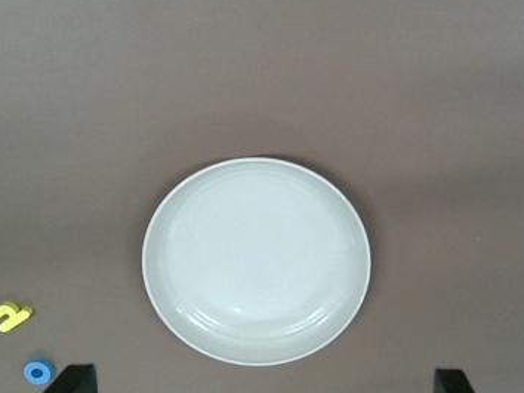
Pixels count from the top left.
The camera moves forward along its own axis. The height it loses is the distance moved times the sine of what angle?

71 deg.

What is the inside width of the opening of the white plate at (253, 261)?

187 mm.

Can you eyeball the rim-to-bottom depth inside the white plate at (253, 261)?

17 mm.

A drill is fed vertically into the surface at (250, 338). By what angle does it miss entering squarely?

20 deg.

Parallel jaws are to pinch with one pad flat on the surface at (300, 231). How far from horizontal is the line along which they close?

89 deg.

